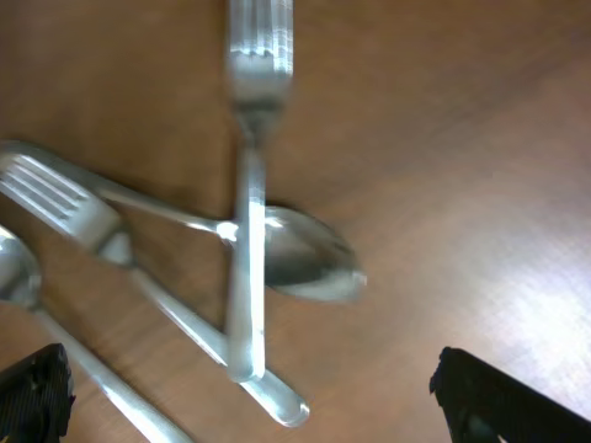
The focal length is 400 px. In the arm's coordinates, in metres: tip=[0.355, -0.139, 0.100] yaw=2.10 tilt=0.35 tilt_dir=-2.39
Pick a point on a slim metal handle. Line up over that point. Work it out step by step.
Slim metal handle: at (150, 422)
Where the gripper would land: (270, 275)
Offset right in the image ≈ -0.066 m
Offset up in the image ≈ -0.087 m
Image right, in the arm's axes = (cos(yaw), sin(yaw)) = (cos(2.10), sin(2.10)) = (-0.505, 0.863)
Image up, in the arm's axes = (-sin(yaw), cos(yaw)) = (-0.863, -0.505)
Move = offset right × image right + offset up × image up = -0.066 × (-0.505, 0.863) + (-0.087) × (-0.863, -0.505) = (0.108, -0.013) m
Goal = tip + move = (0.355, -0.139) + (0.108, -0.013) = (0.463, -0.152) m
Distance to move = √(0.108² + (-0.013)²) = 0.109 m
Lined up before moving (within 0.02 m)? 0.109 ≥ 0.02, so no
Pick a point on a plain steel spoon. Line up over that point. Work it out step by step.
Plain steel spoon: at (312, 266)
Where the gripper would land: (270, 275)
Offset right in the image ≈ 0.019 m
Offset up in the image ≈ 0.006 m
Image right, in the arm's axes = (cos(yaw), sin(yaw)) = (cos(2.10), sin(2.10)) = (-0.505, 0.863)
Image up, in the arm's axes = (-sin(yaw), cos(yaw)) = (-0.863, -0.505)
Move = offset right × image right + offset up × image up = 0.019 × (-0.505, 0.863) + 0.006 × (-0.863, -0.505) = (-0.015, 0.013) m
Goal = tip + move = (0.355, -0.139) + (-0.015, 0.013) = (0.340, -0.126) m
Distance to move = √((-0.015)² + 0.013²) = 0.01985 m
Lined up before moving (within 0.02 m)? 0.01985 < 0.02, so yes
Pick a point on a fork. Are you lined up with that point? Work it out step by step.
Fork: at (269, 75)
Where the gripper would land: (270, 275)
Offset right in the image ≈ -0.002 m
Offset up in the image ≈ 0.097 m
Image right, in the arm's axes = (cos(yaw), sin(yaw)) = (cos(2.10), sin(2.10)) = (-0.505, 0.863)
Image up, in the arm's axes = (-sin(yaw), cos(yaw)) = (-0.863, -0.505)
Move = offset right × image right + offset up × image up = -0.002 × (-0.505, 0.863) + 0.097 × (-0.863, -0.505) = (-0.083, -0.051) m
Goal = tip + move = (0.355, -0.139) + (-0.083, -0.051) = (0.272, -0.190) m
Distance to move = √((-0.083)² + (-0.051)²) = 0.097 m
Lined up (within 0.02 m)? 0.097 ≥ 0.02, so no
